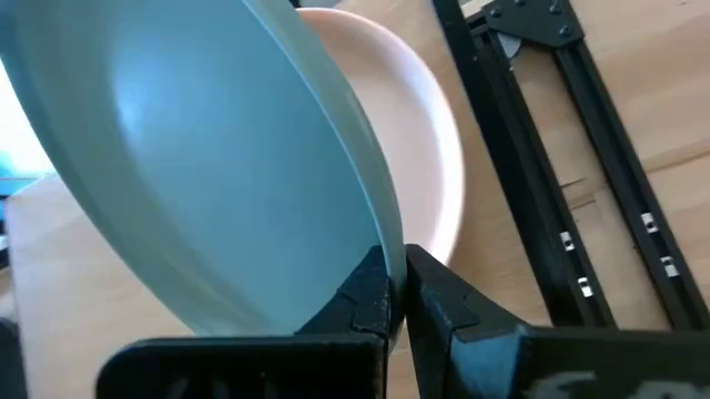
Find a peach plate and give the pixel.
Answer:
(427,166)

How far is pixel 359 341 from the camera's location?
0.116 ft

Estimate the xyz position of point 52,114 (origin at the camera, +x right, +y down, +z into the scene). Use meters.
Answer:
(-0.138, -0.038, 0.158)

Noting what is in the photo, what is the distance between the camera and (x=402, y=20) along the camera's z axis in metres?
0.195

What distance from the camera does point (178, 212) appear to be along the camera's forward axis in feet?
0.558

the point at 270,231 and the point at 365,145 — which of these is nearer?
the point at 365,145

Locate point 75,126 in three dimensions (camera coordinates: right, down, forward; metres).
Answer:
(-0.130, -0.033, 0.161)

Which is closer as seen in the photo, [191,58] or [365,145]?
[365,145]

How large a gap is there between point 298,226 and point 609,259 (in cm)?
26.7

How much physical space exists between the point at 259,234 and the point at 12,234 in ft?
1.027

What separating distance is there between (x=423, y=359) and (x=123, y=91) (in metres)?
0.155

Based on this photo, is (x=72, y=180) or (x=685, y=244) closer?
(x=72, y=180)

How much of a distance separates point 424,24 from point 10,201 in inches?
14.92

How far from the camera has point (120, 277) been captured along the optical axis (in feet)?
0.870

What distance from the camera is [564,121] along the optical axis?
0.299 metres

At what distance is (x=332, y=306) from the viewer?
0.068 metres

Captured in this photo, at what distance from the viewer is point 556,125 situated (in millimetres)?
301

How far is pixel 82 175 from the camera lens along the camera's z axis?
17.0 cm
